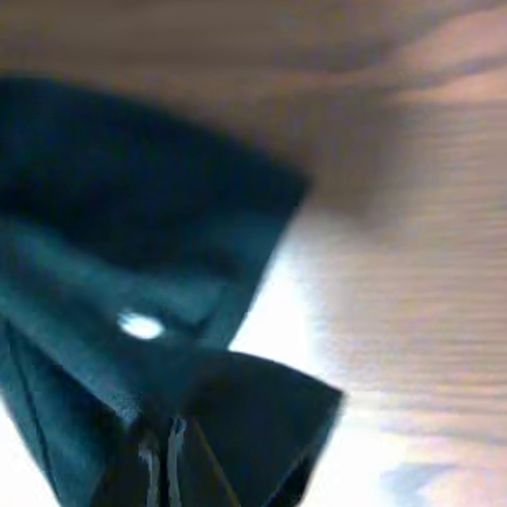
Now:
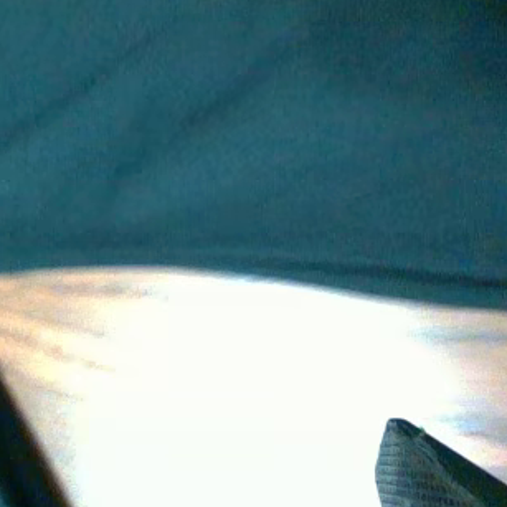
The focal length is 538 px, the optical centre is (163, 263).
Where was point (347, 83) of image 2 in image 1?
out of view
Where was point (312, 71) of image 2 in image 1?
out of view
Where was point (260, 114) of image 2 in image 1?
out of view
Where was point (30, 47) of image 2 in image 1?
out of view
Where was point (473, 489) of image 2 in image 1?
on the gripper
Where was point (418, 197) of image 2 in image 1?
out of view
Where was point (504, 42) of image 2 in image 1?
out of view
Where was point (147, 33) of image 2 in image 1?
out of view
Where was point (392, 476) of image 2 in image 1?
on the gripper
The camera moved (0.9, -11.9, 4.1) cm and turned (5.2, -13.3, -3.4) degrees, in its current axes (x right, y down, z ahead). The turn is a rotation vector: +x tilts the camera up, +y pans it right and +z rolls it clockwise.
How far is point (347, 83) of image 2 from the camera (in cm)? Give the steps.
In image 1: out of view, so can't triangulate
Depth by eye ≈ 18.0 cm
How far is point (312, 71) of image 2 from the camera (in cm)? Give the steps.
In image 1: out of view, so can't triangulate
Depth by eye ≈ 18.4 cm
